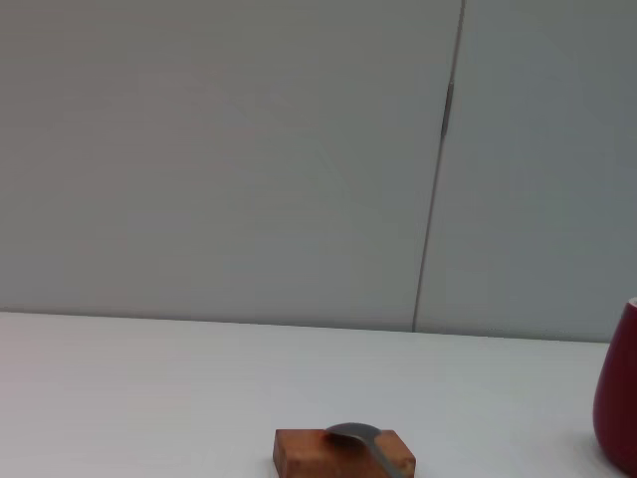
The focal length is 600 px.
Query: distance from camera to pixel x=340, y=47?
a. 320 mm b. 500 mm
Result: b.
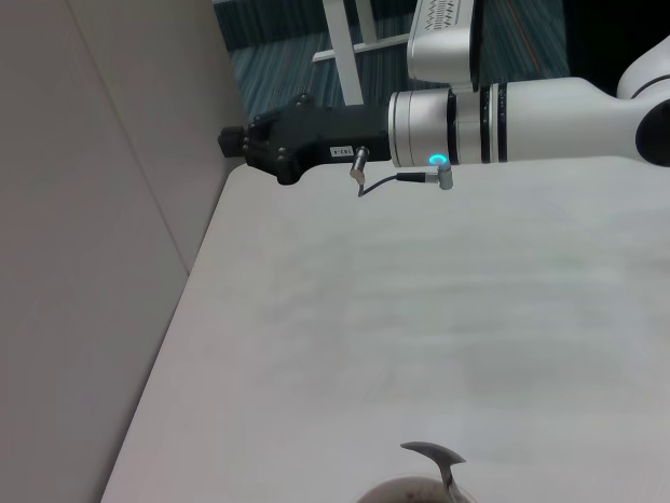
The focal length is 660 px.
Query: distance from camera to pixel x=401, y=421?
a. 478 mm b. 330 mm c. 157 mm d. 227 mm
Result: a.
